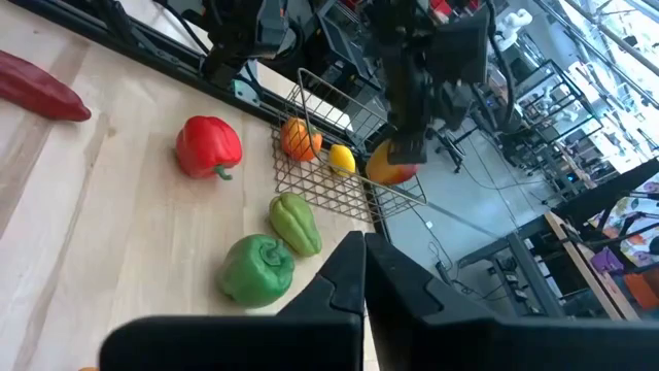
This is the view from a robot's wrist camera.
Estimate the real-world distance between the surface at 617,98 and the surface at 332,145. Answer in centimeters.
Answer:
596.0
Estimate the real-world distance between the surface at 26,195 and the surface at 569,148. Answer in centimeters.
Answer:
628.5
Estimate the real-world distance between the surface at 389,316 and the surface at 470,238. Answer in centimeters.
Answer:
365.2
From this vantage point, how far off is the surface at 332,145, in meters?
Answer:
0.736
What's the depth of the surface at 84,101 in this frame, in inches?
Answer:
16.0
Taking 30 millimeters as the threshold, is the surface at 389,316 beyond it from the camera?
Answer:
yes
